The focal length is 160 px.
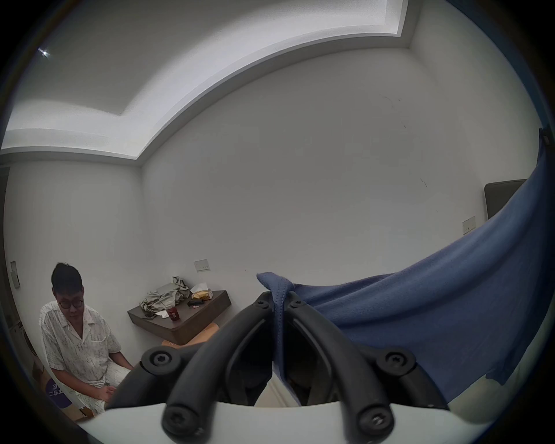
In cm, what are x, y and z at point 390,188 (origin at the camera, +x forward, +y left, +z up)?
(84.2, -68.5, 20.7)

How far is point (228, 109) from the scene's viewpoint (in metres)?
1.12

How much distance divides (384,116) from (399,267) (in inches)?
39.47

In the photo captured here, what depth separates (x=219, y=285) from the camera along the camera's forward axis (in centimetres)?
128.7

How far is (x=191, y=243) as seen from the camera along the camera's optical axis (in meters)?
1.33

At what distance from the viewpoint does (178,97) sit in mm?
1163

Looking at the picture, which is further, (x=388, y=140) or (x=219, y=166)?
(x=219, y=166)

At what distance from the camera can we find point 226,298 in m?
1.24

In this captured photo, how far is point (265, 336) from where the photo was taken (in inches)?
3.15

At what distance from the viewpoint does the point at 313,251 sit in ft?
3.35

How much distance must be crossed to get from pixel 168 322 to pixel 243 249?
761 mm

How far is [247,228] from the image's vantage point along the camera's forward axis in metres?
1.15

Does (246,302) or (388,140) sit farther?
(246,302)

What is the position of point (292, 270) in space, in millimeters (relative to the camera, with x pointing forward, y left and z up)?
(1076, -100, -323)

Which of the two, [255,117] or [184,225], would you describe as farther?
[184,225]

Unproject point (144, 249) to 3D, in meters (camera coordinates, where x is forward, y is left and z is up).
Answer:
(1.435, 1.502, -0.298)

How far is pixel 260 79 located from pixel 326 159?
0.91 metres

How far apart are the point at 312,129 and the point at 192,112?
111.4cm

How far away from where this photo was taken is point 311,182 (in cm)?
98.7

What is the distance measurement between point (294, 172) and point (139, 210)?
1801 mm

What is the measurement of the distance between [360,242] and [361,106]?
0.91m
